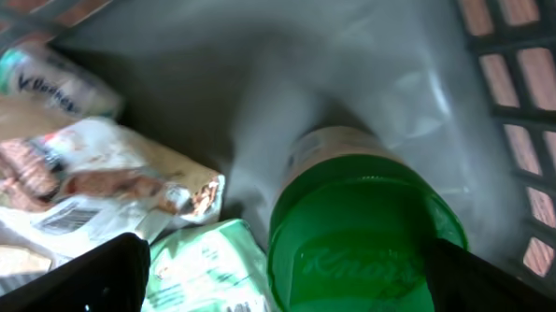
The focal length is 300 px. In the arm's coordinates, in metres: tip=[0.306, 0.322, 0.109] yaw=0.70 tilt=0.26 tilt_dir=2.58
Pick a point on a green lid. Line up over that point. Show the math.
Green lid: at (360, 228)
Where the gripper would land: (281, 251)
Gap right in the image ≈ 0.022 m
Gap up in the image ≈ 0.013 m
Image right, in the arm's axes = (cos(yaw), sin(yaw)) = (cos(0.70), sin(0.70)) = (0.765, 0.644)
Image up, in the arm's axes = (-sin(yaw), cos(yaw)) = (-0.644, 0.765)
Move = gap right × image right + gap up × image up = 0.022 × (0.765, 0.644) + 0.013 × (-0.644, 0.765) = (0.008, 0.024) m
Target = tip + move = (0.306, 0.322) + (0.008, 0.024) = (0.314, 0.346) m
Length of the move = √(0.008² + 0.024²) = 0.025 m
Lined up before moving (within 0.02 m)? 0.025 ≥ 0.02, so no
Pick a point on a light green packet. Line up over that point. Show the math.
Light green packet: at (209, 265)
Where the gripper would land: (281, 251)
Gap right in the image ≈ -0.047 m
Gap up in the image ≈ -0.051 m
Image right, in the arm's axes = (cos(yaw), sin(yaw)) = (cos(0.70), sin(0.70)) = (0.765, 0.644)
Image up, in the arm's axes = (-sin(yaw), cos(yaw)) = (-0.644, 0.765)
Move = gap right × image right + gap up × image up = -0.047 × (0.765, 0.644) + (-0.051) × (-0.644, 0.765) = (-0.003, -0.069) m
Target = tip + move = (0.306, 0.322) + (-0.003, -0.069) = (0.303, 0.253) m
Length of the move = √((-0.003)² + (-0.069)²) = 0.069 m
Lined up before moving (within 0.02 m)? 0.069 ≥ 0.02, so no
